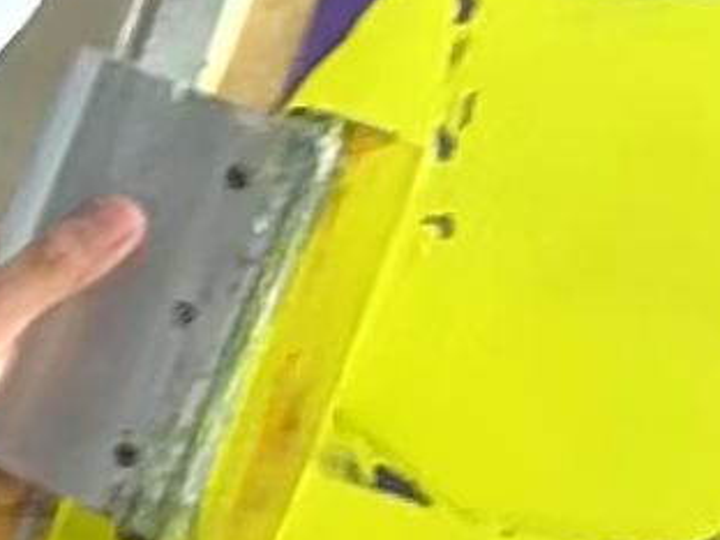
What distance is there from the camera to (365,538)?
515 mm

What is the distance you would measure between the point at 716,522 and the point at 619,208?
0.120 metres

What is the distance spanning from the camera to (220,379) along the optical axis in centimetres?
47.7

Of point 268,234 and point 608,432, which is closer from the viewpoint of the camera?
point 268,234

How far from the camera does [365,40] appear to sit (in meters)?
0.573

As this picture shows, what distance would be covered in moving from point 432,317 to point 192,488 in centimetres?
11.7

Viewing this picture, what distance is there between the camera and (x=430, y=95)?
1.855 ft

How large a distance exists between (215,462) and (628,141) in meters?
0.210

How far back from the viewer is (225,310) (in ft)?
1.562

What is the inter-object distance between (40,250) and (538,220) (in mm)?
195

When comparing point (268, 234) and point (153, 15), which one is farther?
point (153, 15)

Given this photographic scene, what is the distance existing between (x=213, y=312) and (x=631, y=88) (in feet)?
0.665

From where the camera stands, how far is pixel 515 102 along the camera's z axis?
569 mm

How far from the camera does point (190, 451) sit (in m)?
0.476

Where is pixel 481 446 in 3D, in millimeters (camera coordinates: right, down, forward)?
(43, 63, 534)

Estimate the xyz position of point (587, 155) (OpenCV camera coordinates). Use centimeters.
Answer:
(8.7, -4.4, 57.0)

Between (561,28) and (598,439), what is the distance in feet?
0.527

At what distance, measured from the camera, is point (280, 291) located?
1.570ft

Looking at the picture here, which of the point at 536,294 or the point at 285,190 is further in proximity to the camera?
the point at 536,294

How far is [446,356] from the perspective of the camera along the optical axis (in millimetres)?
541

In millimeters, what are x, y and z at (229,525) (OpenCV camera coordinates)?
(-42, 82, 477)
